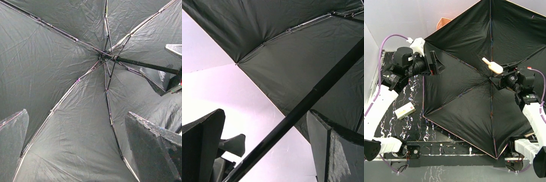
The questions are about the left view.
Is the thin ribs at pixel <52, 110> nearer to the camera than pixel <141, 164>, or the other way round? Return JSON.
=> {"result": "pixel <141, 164>"}
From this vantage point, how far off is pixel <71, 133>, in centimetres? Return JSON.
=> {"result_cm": 46.6}
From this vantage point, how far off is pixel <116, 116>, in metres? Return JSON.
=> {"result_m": 0.577}
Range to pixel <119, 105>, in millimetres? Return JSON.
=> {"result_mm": 577}
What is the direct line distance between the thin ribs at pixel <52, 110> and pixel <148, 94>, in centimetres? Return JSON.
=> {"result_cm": 39.5}
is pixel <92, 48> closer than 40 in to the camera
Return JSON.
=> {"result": true}
